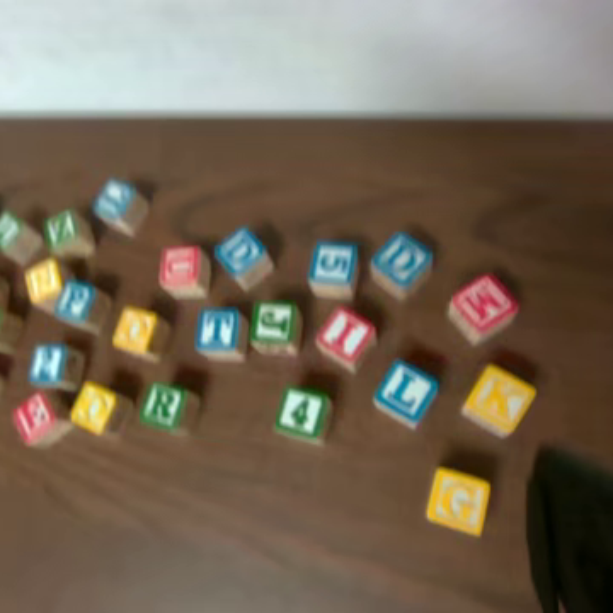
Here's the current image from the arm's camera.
Would a move to the left bring the gripper in line with the blue-lettered block at pixel (407, 390)? Return a boolean.
false
How far must you still advance to be level with the red-bordered cube at pixel (346, 334)?
The red-bordered cube at pixel (346, 334): 25.7 centimeters.
tcp to the wooden block at pixel (460, 491) along the approach axis, how far
I'd say 17.6 centimeters.
How far is the blue-lettered block at pixel (407, 390) beyond where the jaws currently end, along the gripper axis?
22.2 centimeters ahead.
The gripper needs to line up with the wooden block at pixel (460, 491); what side-to-side move does that take?
Estimate: 13.3 centimeters right.
left or right for the red-bordered cube at pixel (346, 334)
For the red-bordered cube at pixel (346, 334), it's right.
